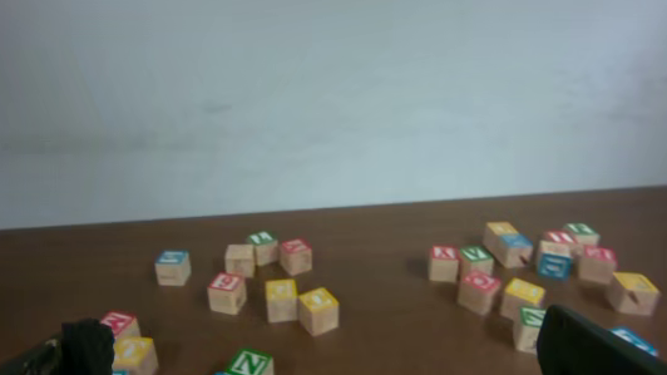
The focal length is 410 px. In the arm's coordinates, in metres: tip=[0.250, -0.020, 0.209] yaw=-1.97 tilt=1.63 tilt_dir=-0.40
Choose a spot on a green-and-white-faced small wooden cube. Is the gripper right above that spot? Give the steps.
Green-and-white-faced small wooden cube: at (250, 368)
Going straight down, the gripper lands: below the picture
Error right in the picture ≈ -0.052 m
Error up in the picture ≈ 0.174 m
Picture right, in the arm's axes = (cos(yaw), sin(yaw)) = (cos(-1.97), sin(-1.97)) = (-0.389, -0.921)
Picture up, in the arm's axes = (-sin(yaw), cos(yaw)) = (0.921, -0.389)
Move = error right · picture right + error up · picture up = -0.052 · (-0.389, -0.921) + 0.174 · (0.921, -0.389) = (0.180, -0.020) m
Goal = tip + move = (0.250, -0.020) + (0.180, -0.020) = (0.430, -0.040) m
Length of the move = √(0.180² + (-0.020)²) = 0.181 m
Lined up (within 0.02 m)? 0.181 ≥ 0.02, so no
